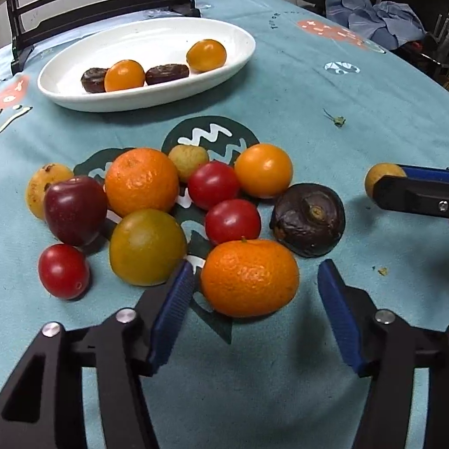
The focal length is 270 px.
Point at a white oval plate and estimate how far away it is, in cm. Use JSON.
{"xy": [150, 97], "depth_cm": 19.0}
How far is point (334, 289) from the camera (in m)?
0.096
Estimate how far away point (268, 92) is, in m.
0.264
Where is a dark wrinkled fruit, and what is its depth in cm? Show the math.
Pixel: (308, 219)
Edge pixels: (272, 210), (344, 230)
Size in pixels = √((344 − 272)² + (230 − 210)²) = 75 px
True size ≈ 4.4 cm
Distance = focal length × true size ÷ size in pixels = 270 × 4.4 ÷ 75 = 15.8 cm
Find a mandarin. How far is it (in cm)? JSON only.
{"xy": [249, 277], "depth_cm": 10.6}
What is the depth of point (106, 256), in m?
0.137
